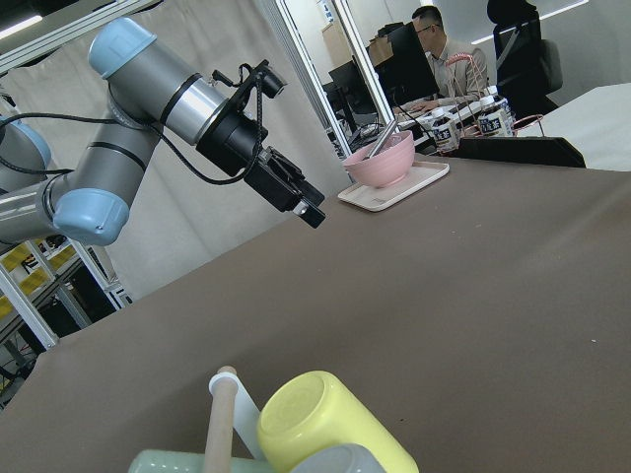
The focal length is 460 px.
Query: Where along the depth axis is the surface at (118, 27), counting from the camera (centimeters)? Roughly is fine. Tell me briefly.
Result: Estimated at 49 centimeters.
Query: How far does the surface at (86, 254) lie from the point of view of this shot (centimeters)? Roughly is fine. Tell me briefly.
Result: 184 centimeters.
Query: Find the real distance, not the image one, between the surface at (554, 416) and the surface at (455, 293). Give it in centimeters. Roughly is fine. Tell me briefly.
Result: About 24 centimeters.
Query: Can you tell how far the surface at (374, 154) is from the camera (centimeters)? Roughly is fine. Answer in a sentence.
Result: I'd say 122 centimeters.
Query: So how far away from us is the surface at (554, 416) in this picture (centimeters)? Roughly is fine. Tell me briefly.
Result: About 36 centimeters.
Query: Is it more than 100 centimeters from the camera to the surface at (264, 74)? Reply YES or NO.
Result: NO.
